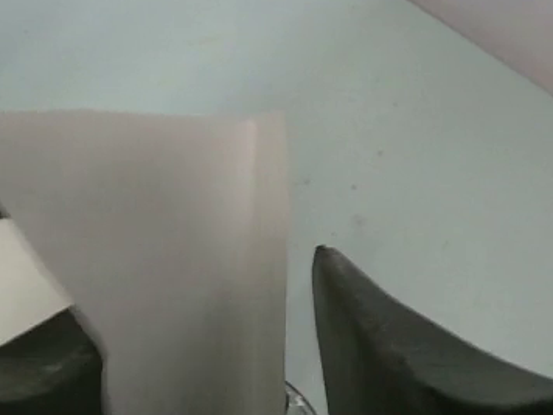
Operator: How far away does pixel 457,92 sit from the point where this was shot, in mm?
Robot: 673 millimeters.
Operator: Between pixel 188,41 and pixel 317,359, which is at greater depth?
Robot: Pixel 188,41.
Operator: How far is pixel 412,20 from where the picture was taken, in mm?
Robot: 707 millimeters.
